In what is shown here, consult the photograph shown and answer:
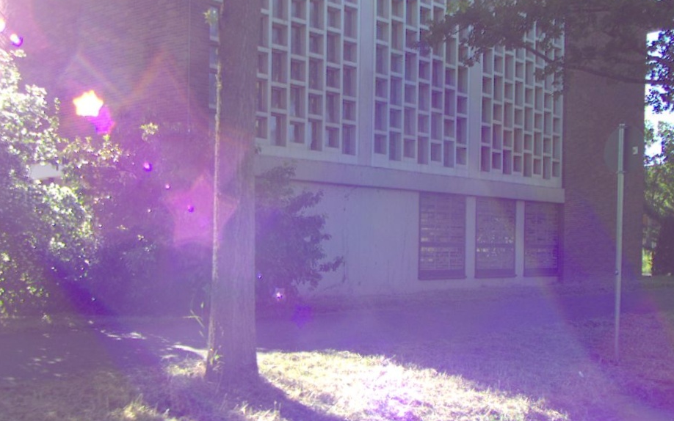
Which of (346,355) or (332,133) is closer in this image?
(346,355)

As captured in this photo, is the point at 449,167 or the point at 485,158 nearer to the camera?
the point at 449,167

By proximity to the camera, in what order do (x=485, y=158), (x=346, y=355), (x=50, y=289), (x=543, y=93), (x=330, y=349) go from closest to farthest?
(x=346, y=355), (x=330, y=349), (x=50, y=289), (x=485, y=158), (x=543, y=93)

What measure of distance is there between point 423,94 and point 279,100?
17.1 feet

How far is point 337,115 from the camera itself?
59.0 ft

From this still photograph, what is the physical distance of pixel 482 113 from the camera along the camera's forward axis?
71.9 ft

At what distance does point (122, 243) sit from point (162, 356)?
470 centimetres

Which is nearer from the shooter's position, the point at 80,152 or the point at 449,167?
the point at 80,152

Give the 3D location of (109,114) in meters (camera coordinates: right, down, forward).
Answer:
(-5.05, -2.08, 15.77)

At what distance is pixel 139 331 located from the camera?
10.2m

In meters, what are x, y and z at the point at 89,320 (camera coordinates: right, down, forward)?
(-3.83, 1.65, 10.85)

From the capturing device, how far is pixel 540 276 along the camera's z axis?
24.1 metres

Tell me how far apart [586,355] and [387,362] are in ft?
9.69

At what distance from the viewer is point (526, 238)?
23.6m

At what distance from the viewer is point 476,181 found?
2159 centimetres

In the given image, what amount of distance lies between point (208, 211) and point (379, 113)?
23.6ft

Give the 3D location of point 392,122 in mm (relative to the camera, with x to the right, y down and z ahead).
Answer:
(1376, -2183, 19339)

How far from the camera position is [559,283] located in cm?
2224

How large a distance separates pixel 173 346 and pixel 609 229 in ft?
69.7

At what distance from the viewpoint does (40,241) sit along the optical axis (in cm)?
1127

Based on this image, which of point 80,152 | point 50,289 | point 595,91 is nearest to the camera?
point 50,289

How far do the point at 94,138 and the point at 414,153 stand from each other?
8.39 meters

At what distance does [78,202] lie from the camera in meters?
13.6
